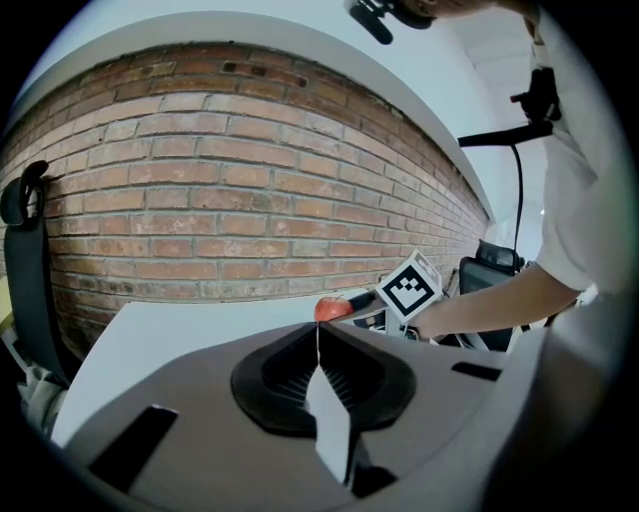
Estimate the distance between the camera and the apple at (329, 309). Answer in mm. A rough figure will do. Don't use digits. Two hundred sixty-four millimetres
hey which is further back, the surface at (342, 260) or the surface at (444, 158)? The surface at (444, 158)
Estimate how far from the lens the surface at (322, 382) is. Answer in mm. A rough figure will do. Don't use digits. Two hundred twenty-five millimetres
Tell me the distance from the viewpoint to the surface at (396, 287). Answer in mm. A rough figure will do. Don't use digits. One hundred eighty-four millimetres
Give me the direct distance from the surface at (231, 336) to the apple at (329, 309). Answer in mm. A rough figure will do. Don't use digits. Two hundred twenty-eight millimetres
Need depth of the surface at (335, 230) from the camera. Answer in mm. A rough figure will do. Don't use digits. Four hundred fifty-eight millimetres
